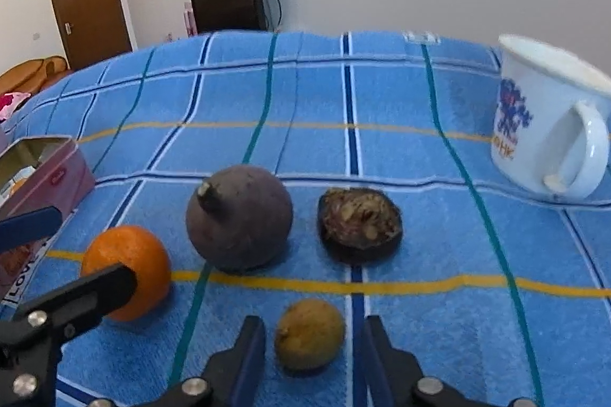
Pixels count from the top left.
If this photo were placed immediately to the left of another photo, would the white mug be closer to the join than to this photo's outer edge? Yes.
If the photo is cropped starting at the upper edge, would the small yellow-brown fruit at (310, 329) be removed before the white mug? No.
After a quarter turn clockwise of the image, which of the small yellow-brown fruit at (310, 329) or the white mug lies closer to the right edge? The white mug.
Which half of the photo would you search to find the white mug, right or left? Right.
